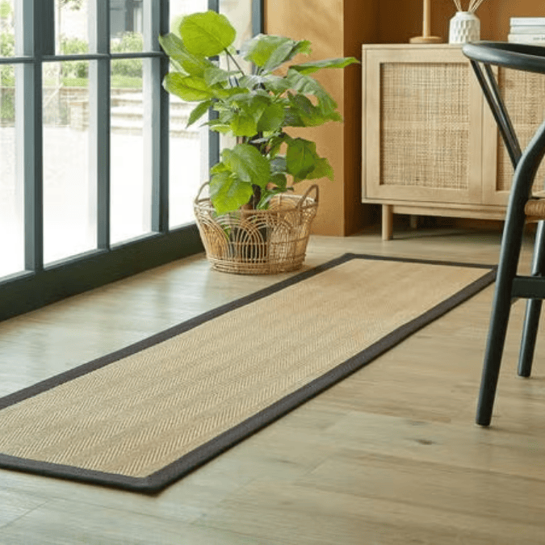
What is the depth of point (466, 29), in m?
5.04
